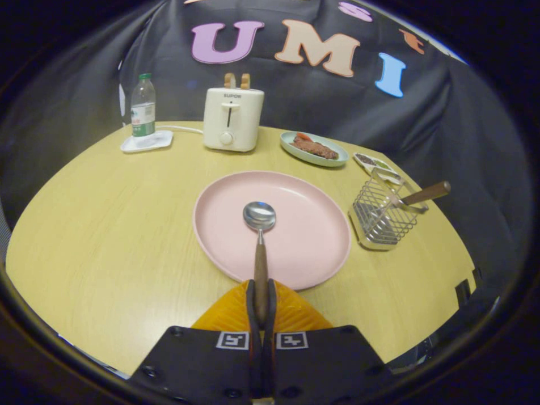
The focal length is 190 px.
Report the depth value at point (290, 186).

307 mm

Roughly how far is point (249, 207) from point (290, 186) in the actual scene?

94 mm

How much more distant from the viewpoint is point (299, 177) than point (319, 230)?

129 mm

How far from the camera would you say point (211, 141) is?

376 mm

